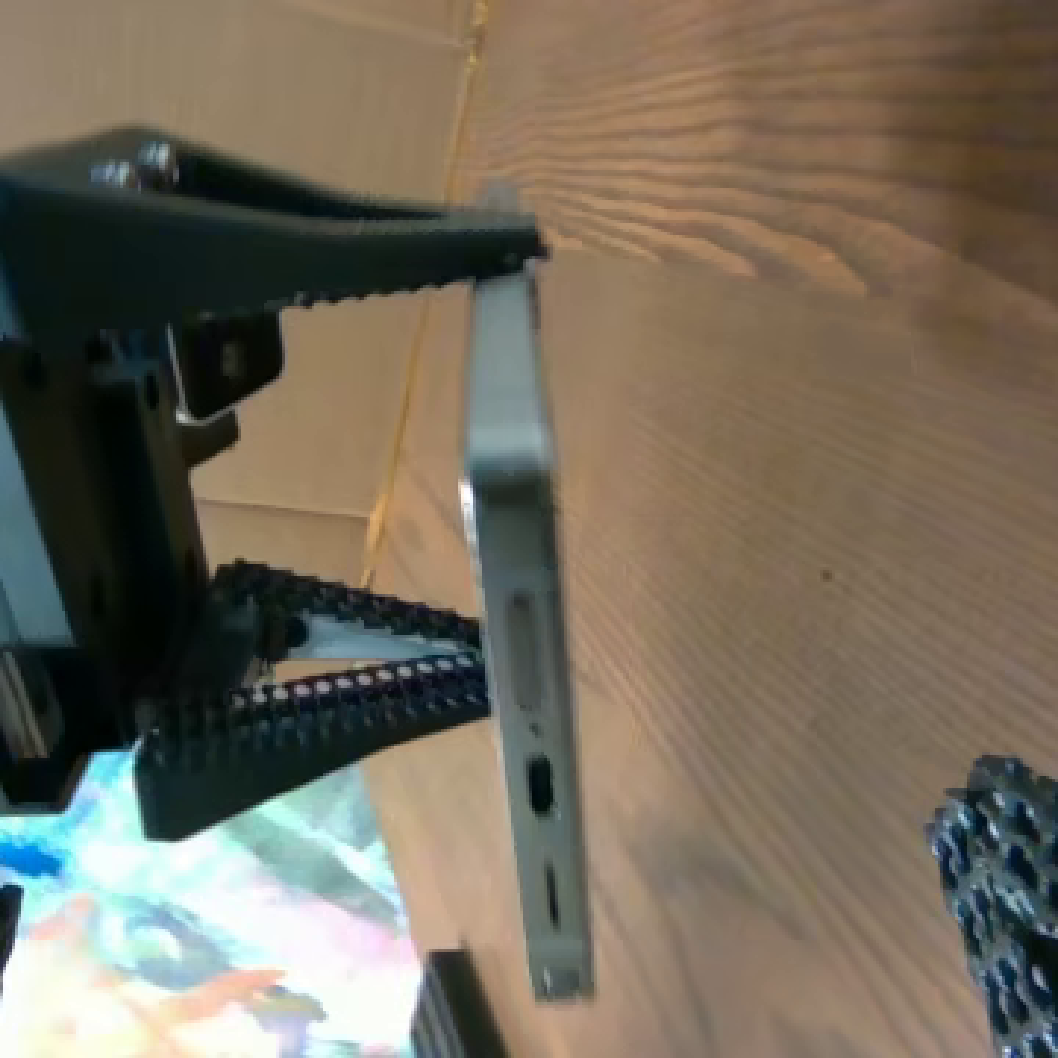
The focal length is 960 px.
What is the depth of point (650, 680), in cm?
37.8
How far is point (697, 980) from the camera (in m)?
0.33
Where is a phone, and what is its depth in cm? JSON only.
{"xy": [509, 504], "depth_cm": 9.6}
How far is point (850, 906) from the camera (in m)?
0.26
